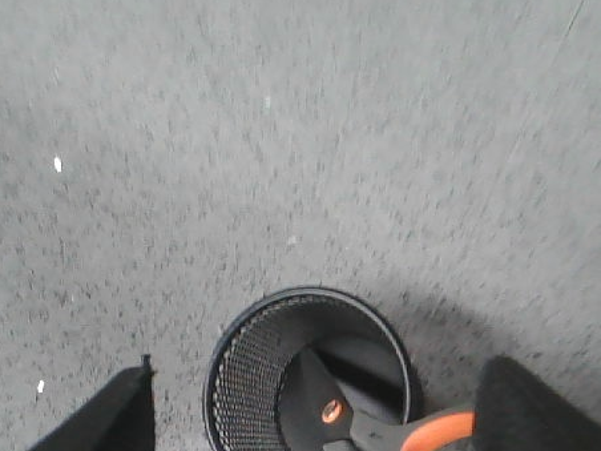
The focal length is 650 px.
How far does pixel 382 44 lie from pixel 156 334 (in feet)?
0.758

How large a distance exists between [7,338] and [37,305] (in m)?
0.027

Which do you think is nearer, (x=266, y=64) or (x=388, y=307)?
(x=388, y=307)

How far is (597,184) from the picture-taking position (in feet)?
1.173

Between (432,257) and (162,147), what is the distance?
0.637ft

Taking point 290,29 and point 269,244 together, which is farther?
point 290,29

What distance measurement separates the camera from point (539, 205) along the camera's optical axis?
36.2 cm

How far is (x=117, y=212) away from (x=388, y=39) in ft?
0.685

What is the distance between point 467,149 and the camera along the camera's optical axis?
38.4cm

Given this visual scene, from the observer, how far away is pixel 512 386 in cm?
9.8

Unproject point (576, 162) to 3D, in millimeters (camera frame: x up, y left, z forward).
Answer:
(35, -155, 364)

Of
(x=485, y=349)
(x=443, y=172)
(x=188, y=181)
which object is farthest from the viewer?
(x=188, y=181)

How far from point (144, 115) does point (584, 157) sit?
0.282m

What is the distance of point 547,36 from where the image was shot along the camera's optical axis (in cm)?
39.3

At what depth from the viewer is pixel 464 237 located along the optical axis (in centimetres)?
36.7

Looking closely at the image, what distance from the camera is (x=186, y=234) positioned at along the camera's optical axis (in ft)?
1.350

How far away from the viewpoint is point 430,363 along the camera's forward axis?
1.147ft

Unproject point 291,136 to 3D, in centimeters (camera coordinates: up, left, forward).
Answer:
(5.7, 0.5, 41.6)

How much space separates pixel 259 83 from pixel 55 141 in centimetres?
15.1

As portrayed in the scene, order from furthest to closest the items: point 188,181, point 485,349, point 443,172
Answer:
point 188,181 → point 443,172 → point 485,349

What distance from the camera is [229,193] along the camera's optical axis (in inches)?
16.29

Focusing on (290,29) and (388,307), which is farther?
(290,29)

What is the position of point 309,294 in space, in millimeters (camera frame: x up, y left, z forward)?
(-30, -4, 280)
